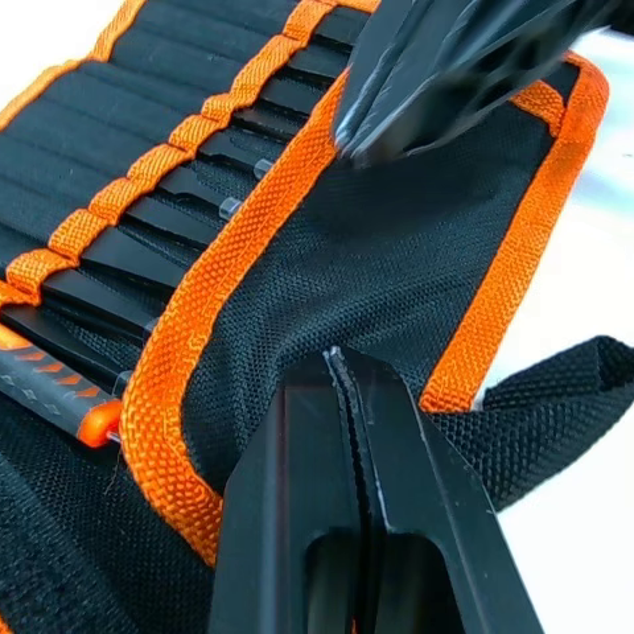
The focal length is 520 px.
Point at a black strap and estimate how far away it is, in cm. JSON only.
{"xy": [540, 419], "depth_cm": 8.6}
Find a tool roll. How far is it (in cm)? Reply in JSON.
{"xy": [159, 218], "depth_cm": 12.0}
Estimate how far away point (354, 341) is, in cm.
10.2
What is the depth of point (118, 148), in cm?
13.5
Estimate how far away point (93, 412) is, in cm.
8.9
